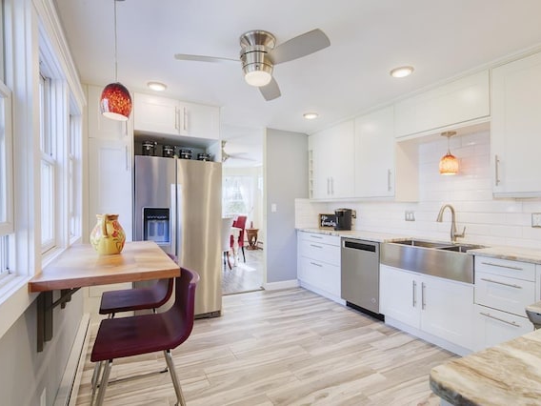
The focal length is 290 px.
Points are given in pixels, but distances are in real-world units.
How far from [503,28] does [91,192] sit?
134 inches

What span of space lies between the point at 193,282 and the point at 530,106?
2552 mm

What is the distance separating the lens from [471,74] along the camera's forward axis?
2442 millimetres

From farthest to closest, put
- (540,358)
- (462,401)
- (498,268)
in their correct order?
(498,268) → (540,358) → (462,401)

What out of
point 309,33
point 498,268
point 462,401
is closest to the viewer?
point 462,401

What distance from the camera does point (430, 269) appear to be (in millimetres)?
2557

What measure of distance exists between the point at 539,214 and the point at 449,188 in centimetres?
75

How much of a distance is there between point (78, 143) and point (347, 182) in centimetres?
294

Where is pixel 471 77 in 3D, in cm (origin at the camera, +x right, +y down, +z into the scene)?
(165, -103, 244)

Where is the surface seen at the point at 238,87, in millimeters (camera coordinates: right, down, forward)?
(-301, -1085, 2742)

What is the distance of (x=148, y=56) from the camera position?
2.19 meters

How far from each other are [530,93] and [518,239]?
1.14m

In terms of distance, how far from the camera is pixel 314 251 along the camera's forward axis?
4009mm

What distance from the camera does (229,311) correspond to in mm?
3359

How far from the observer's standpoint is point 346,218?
3.96 metres

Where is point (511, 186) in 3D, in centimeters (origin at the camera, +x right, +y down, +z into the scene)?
(180, -12, 223)

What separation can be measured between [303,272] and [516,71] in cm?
316

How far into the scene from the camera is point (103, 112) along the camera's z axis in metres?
1.63

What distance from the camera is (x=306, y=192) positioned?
450 centimetres

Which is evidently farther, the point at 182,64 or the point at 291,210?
the point at 291,210

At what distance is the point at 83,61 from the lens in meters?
2.25

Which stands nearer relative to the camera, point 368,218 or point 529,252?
point 529,252

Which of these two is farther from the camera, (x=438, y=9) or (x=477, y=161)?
(x=477, y=161)
